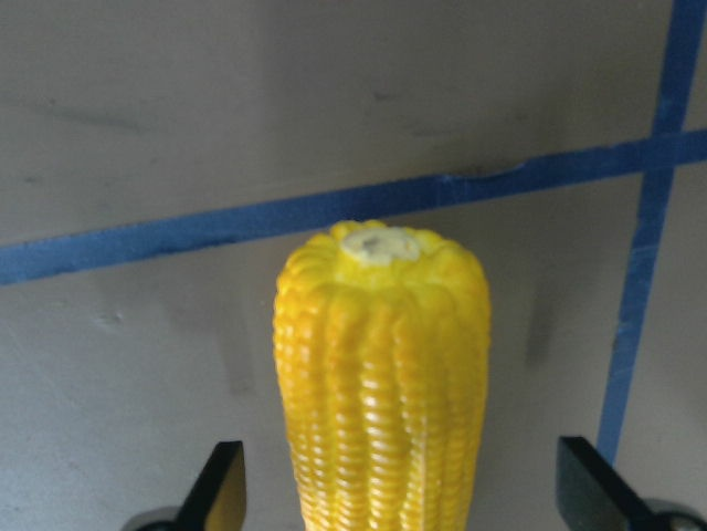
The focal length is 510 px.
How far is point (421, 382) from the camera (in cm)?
10.4
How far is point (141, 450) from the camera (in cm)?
16.0
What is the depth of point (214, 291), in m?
0.138
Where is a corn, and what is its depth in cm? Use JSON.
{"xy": [381, 321], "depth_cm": 10.1}
